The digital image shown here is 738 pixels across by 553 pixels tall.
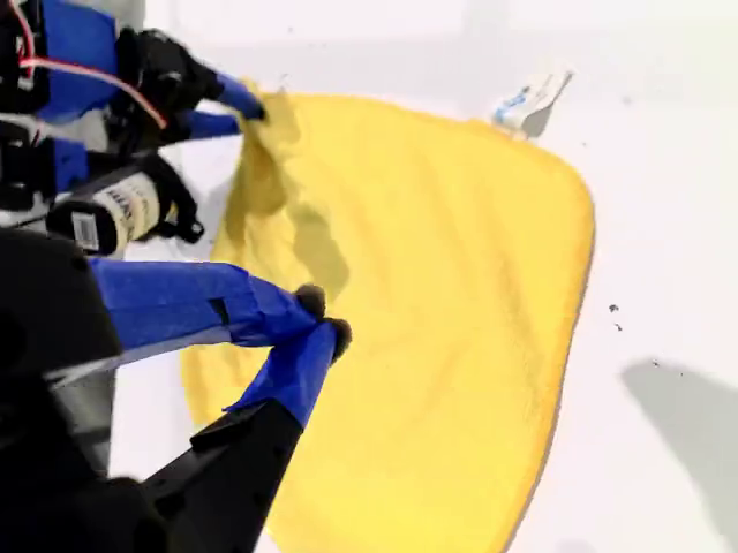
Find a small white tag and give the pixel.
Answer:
(527, 101)

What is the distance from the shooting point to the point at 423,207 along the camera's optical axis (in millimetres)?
282

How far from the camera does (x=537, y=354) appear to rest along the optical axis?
0.784 ft

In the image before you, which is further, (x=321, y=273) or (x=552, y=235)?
(x=321, y=273)

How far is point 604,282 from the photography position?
220mm

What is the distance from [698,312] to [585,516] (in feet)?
0.332

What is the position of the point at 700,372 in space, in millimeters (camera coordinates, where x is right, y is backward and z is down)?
(123, -197, 36)

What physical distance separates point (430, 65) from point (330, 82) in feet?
0.243

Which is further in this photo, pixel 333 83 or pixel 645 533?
pixel 333 83

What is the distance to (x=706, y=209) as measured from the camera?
194 mm

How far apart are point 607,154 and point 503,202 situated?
49 millimetres

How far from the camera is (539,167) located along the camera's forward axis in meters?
0.237

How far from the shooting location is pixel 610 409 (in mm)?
220

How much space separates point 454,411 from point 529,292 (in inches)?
3.07

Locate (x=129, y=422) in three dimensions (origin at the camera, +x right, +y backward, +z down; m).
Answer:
(-0.253, -0.544, 0.152)

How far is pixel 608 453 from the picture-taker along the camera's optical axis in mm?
221

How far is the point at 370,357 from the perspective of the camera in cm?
31.6
